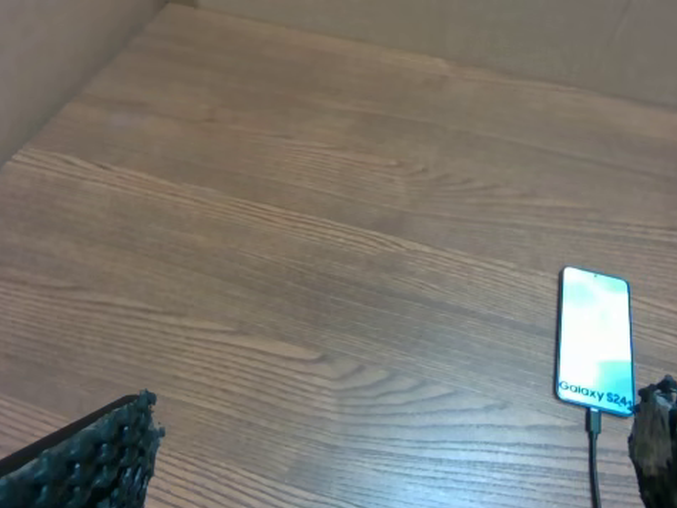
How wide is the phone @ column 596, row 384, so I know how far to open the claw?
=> 80 mm
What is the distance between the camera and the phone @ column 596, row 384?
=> It's roughly 454 mm from the lens.
